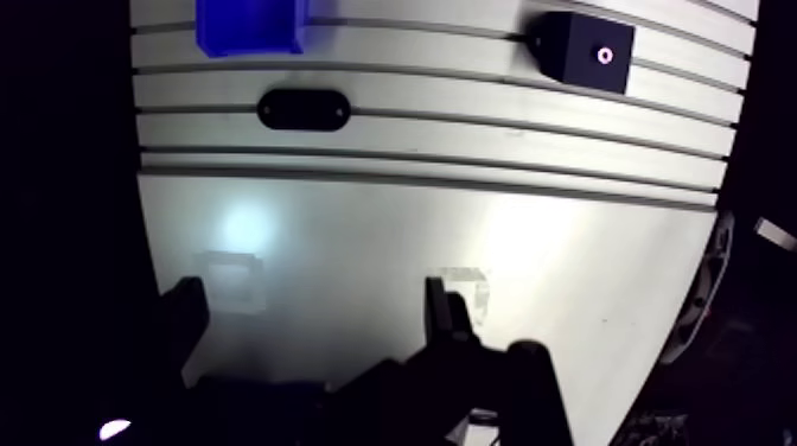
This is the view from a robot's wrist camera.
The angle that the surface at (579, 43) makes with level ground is 2 degrees.
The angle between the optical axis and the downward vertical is 24 degrees.
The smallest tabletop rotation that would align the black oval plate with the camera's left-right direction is 3 degrees.
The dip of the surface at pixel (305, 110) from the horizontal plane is 20 degrees.
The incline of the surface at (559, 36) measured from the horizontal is 84 degrees.
